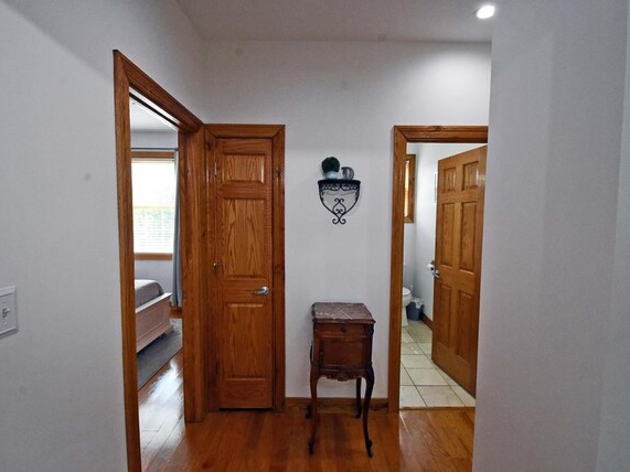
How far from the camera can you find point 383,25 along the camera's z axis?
2004mm

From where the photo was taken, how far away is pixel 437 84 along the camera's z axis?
87.1 inches

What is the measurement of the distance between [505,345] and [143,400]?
276 cm

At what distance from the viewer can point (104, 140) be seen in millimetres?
1184

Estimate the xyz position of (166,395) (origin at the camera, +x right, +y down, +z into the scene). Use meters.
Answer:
(-1.29, 1.39, 2.55)

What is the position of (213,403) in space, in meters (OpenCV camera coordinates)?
(-0.80, 1.33, 2.32)

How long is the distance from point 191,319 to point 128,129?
54.9 inches

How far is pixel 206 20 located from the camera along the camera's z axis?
2008mm

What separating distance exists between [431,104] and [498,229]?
1.54 m

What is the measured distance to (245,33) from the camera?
2146 millimetres

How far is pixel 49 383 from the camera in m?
0.93

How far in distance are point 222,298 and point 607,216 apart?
225 centimetres

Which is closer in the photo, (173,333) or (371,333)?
(371,333)

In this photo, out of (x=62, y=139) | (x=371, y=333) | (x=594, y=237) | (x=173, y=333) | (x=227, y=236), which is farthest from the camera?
(x=173, y=333)

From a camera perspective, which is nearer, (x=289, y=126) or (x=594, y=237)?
(x=594, y=237)

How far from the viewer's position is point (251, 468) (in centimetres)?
180

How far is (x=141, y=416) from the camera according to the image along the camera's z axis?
2.27 meters

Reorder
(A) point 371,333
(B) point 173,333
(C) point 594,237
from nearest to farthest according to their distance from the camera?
(C) point 594,237 → (A) point 371,333 → (B) point 173,333

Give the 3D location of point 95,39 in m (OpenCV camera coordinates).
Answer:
(-0.83, -0.75, 1.13)

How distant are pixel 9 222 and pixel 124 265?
0.52 metres

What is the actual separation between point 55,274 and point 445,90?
2.57 meters

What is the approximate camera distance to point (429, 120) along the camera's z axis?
2225 mm

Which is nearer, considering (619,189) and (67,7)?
(619,189)
